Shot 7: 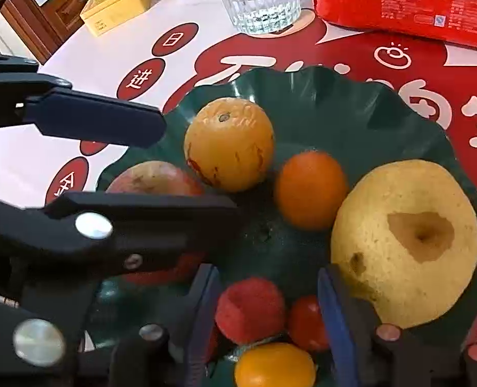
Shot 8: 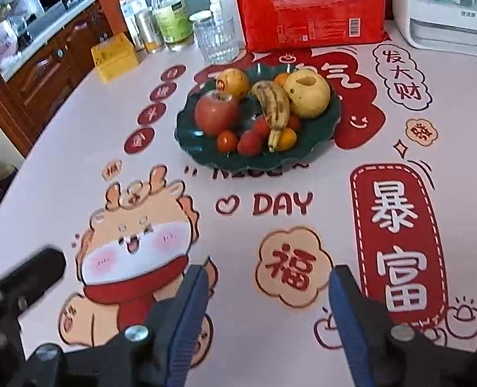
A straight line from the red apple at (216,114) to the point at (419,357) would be 38 cm long.
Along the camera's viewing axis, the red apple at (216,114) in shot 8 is 41 cm out.
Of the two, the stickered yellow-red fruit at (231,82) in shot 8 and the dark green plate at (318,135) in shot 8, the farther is the stickered yellow-red fruit.
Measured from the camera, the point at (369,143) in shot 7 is 17 cm away.
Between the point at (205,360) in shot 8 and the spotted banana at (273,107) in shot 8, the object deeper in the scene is the spotted banana at (273,107) in shot 8.
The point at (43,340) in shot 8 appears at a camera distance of 32 cm.
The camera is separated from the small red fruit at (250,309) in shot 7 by 13 cm.
